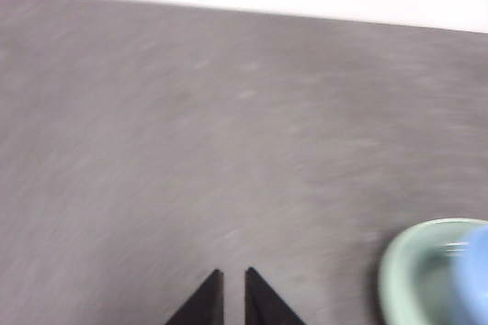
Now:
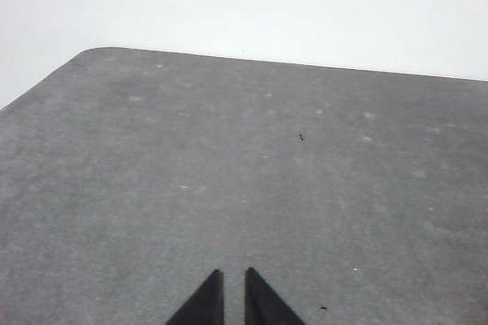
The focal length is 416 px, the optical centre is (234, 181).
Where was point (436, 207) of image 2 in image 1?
[305, 164]
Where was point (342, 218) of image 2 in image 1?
[222, 184]
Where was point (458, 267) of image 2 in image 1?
[318, 223]
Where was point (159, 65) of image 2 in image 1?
[22, 9]
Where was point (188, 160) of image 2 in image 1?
[66, 132]
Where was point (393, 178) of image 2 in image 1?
[270, 137]
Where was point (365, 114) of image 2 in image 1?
[247, 65]
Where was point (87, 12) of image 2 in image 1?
out of view
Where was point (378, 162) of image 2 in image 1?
[257, 119]
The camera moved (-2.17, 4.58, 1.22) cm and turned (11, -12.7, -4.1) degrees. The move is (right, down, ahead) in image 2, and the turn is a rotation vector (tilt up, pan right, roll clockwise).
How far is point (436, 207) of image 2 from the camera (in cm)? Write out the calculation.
Same point in image 1: (305, 164)
Lens distortion: small
With the camera's turn undone = (305, 164) rotated by (-11, 12.7, 4.1) degrees = (405, 255)
Parallax in y = 255 - 207 = 48 px
Pixels from centre = 255 - 181 = 74 px
Depth = (focal length * move down - pixels from centre * move ahead) / parallax = (416 * 4.58 - 74 * 1.22) / 48 = (1905.28 - 90.28) / 48 = 1815 / 48 = 37.8 cm
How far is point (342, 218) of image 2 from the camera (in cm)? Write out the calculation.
Same point in image 1: (222, 184)
Lens distortion: small
With the camera's turn undone = (222, 184) rotated by (-11, 12.7, 4.1) degrees = (313, 269)
Parallax in y = 269 - 218 = 51 px
Pixels from centre = 269 - 181 = 88 px
Depth = (focal length * move down - pixels from centre * move ahead) / parallax = (416 * 4.58 - 88 * 1.22) / 51 = (1905.28 - 107.36) / 51 = 1797.92 / 51 = 35.3 cm
